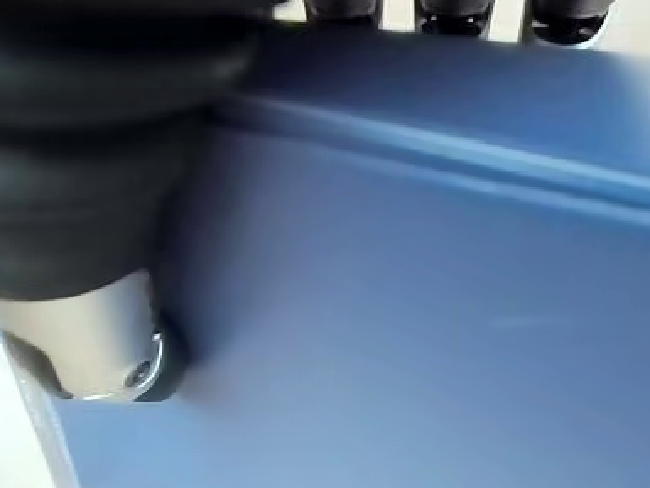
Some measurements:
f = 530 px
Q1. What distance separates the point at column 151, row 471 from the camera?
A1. Close to 117mm.

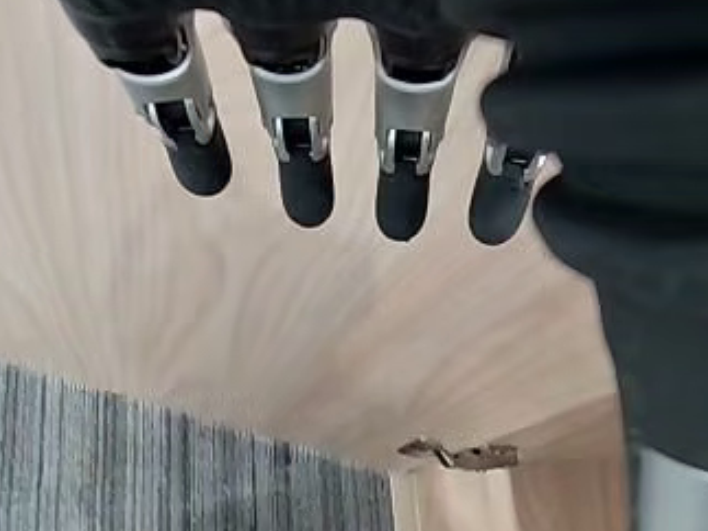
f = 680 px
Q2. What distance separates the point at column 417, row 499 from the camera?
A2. Close to 629mm.

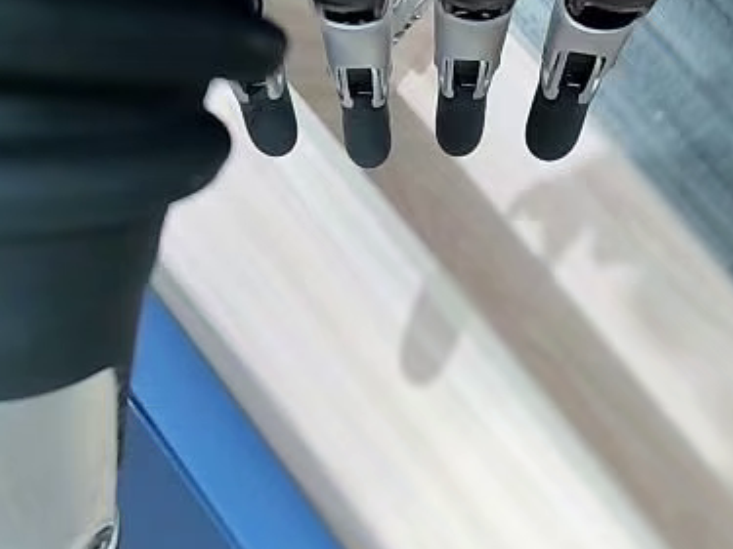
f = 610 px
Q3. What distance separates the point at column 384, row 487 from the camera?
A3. Close to 299mm.

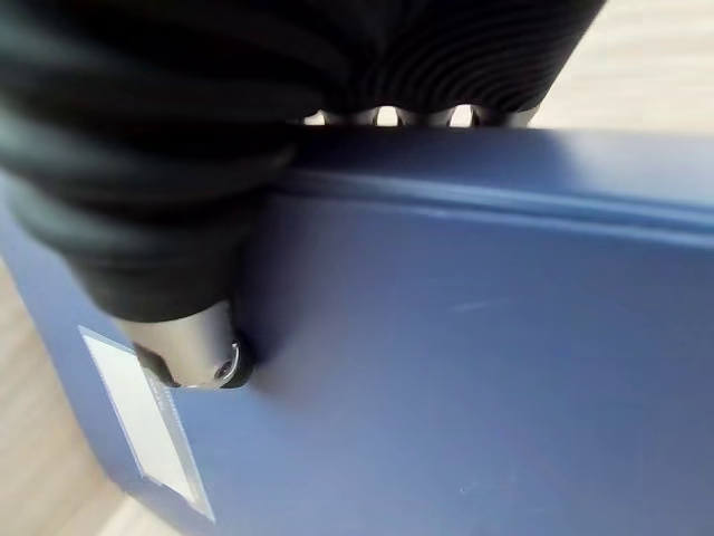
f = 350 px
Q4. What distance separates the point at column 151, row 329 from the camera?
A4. Close to 76mm.

